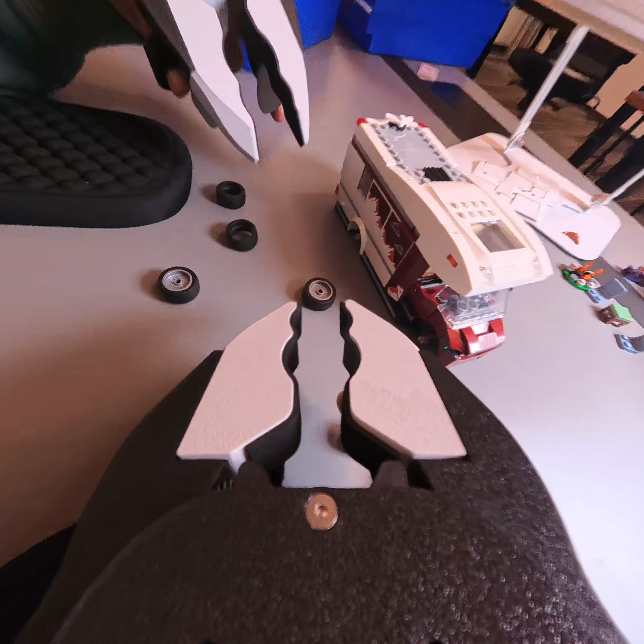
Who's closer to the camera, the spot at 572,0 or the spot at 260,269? the spot at 260,269
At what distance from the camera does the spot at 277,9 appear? 17.7 centimeters
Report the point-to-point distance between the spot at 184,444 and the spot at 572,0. 45.2 centimeters
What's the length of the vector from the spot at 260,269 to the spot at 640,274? 41.8 centimeters
